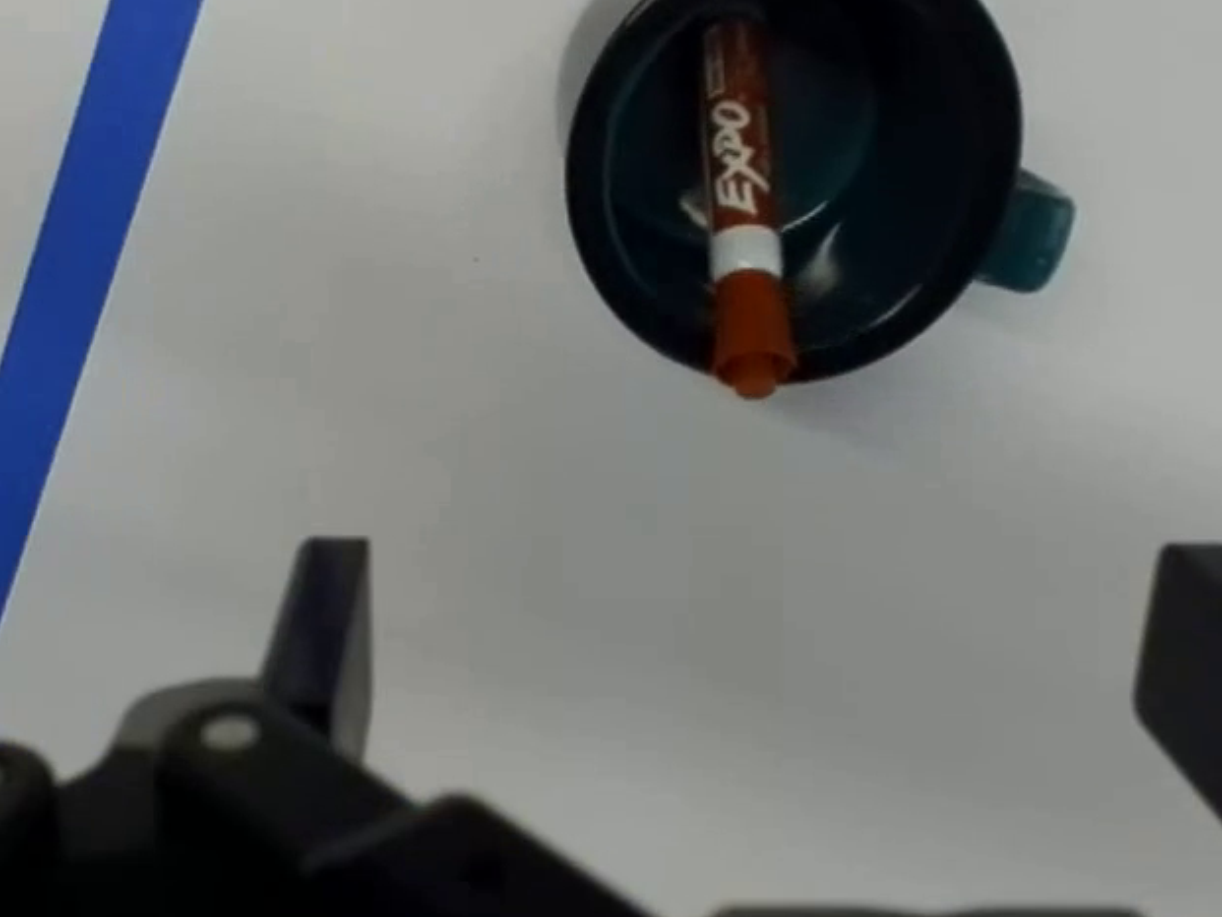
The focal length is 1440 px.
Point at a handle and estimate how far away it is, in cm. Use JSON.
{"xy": [1030, 233], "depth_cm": 35.0}
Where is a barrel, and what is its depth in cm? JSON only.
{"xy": [740, 121], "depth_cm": 35.1}
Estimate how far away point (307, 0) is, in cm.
39.7
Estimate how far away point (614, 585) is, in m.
0.47
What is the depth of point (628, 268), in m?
0.34
